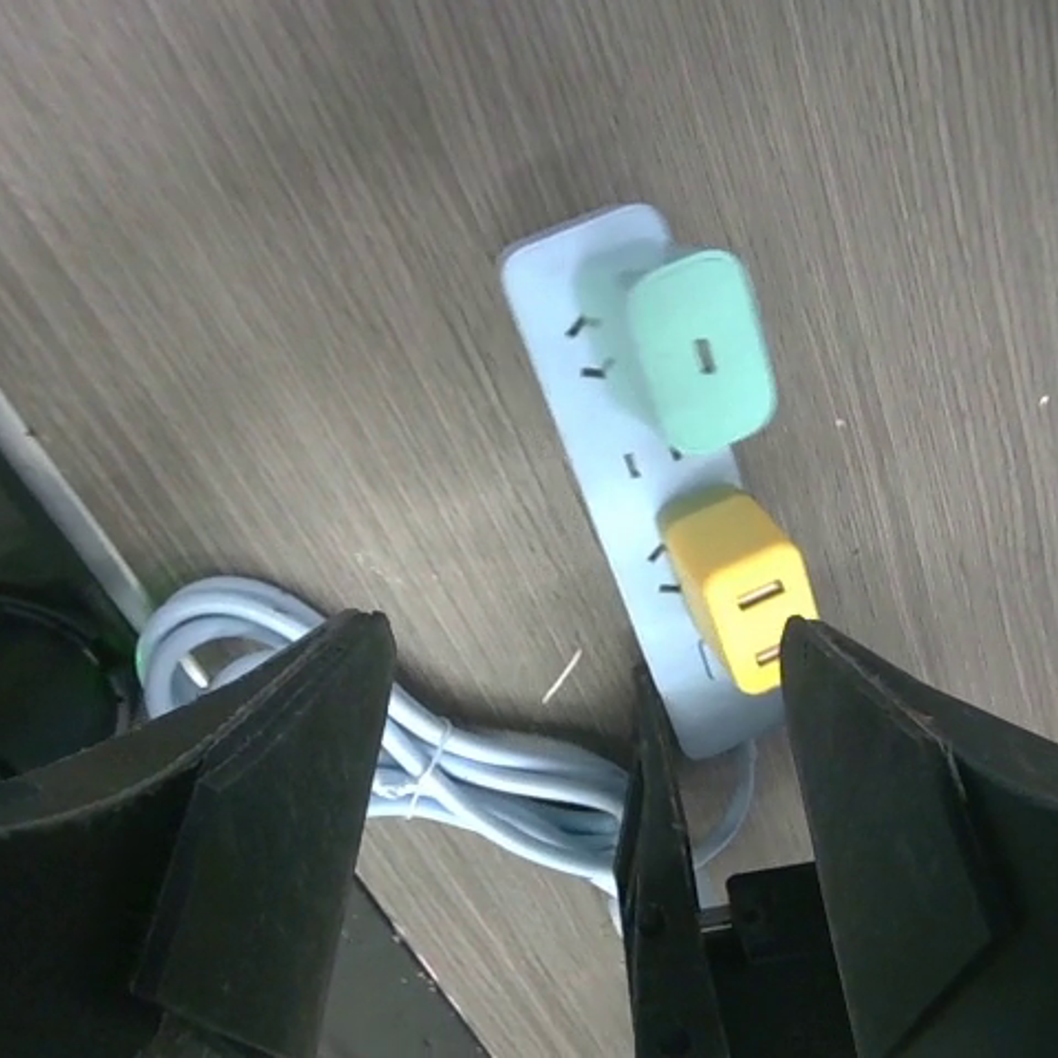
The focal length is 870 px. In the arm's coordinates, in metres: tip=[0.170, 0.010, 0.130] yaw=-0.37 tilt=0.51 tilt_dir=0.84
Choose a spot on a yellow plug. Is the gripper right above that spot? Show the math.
Yellow plug: pixel (743, 583)
Spot straight below the gripper: (505, 437)
Offset right in the image ≈ 0.050 m
Offset up in the image ≈ -0.017 m
Image right, in the arm's axes = (cos(yaw), sin(yaw)) = (cos(-0.37), sin(-0.37)) = (0.932, -0.362)
Image up, in the arm's axes = (-sin(yaw), cos(yaw)) = (0.362, 0.932)
Move = offset right · image right + offset up · image up = 0.050 · (0.932, -0.362) + (-0.017) · (0.362, 0.932) = (0.040, -0.034) m
Target = tip + move = (0.170, 0.010) + (0.040, -0.034) = (0.210, -0.024) m
Distance to move = √(0.040² + (-0.034)²) = 0.052 m
Lined up (within 0.02 m)? 0.052 ≥ 0.02, so no
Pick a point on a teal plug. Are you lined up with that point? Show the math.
Teal plug: pixel (684, 351)
Spot straight below the gripper: (505, 437)
Offset right in the image ≈ 0.035 m
Offset up in the image ≈ 0.036 m
Image right, in the arm's axes = (cos(yaw), sin(yaw)) = (cos(-0.37), sin(-0.37)) = (0.932, -0.362)
Image up, in the arm's axes = (-sin(yaw), cos(yaw)) = (0.362, 0.932)
Move = offset right · image right + offset up · image up = 0.035 · (0.932, -0.362) + 0.036 · (0.362, 0.932) = (0.046, 0.021) m
Target = tip + move = (0.170, 0.010) + (0.046, 0.021) = (0.216, 0.031) m
Distance to move = √(0.046² + 0.021²) = 0.051 m
Lined up (within 0.02 m)? 0.051 ≥ 0.02, so no
